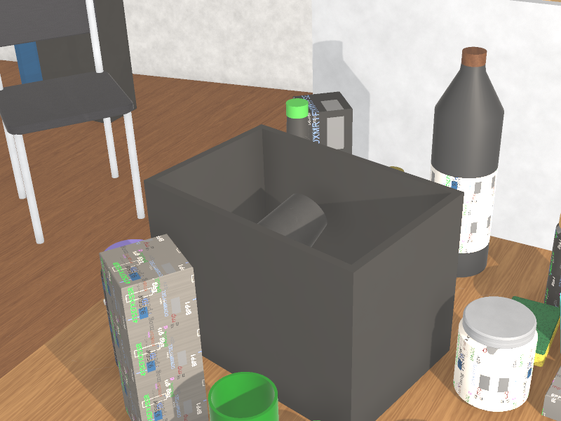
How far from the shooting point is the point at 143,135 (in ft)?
12.226

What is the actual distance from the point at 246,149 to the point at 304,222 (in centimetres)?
14.1

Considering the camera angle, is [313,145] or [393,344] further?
[313,145]

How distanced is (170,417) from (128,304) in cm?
15.9

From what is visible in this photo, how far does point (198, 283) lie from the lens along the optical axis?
0.934m

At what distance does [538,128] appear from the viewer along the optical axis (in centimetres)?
134.4

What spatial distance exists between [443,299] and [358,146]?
657mm

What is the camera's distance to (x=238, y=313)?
90.3cm

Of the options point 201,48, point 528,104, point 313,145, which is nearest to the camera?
point 313,145

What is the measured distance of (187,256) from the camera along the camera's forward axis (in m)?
0.927

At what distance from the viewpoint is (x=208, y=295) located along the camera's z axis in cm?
92.9

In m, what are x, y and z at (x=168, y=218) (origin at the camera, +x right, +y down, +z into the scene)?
(-0.128, 0.009, 0.922)

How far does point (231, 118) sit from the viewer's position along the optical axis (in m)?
3.865

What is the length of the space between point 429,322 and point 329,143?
0.353m

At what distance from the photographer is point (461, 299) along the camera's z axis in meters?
1.076

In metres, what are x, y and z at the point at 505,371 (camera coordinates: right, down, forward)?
(0.239, 0.171, 0.858)

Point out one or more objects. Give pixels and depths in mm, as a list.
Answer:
- bottle [469, 154]: 1027 mm

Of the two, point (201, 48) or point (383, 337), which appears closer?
point (383, 337)
